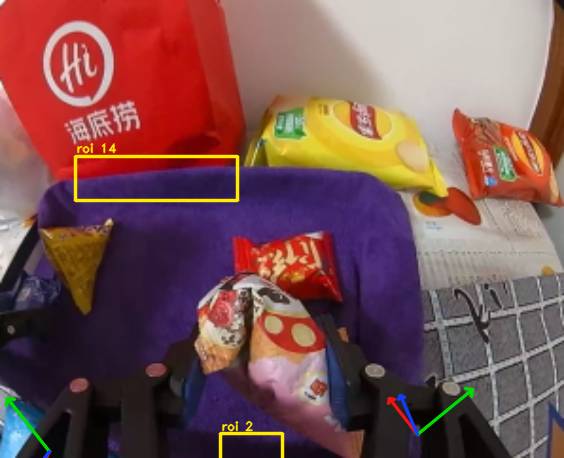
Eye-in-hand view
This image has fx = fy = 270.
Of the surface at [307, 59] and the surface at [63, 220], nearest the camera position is the surface at [63, 220].
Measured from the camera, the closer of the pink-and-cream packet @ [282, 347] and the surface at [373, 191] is the pink-and-cream packet @ [282, 347].
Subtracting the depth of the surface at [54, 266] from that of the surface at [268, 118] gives 10.0 cm.
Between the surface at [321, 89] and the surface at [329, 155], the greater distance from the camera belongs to the surface at [321, 89].
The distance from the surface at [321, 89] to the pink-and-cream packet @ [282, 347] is 29.6 cm.
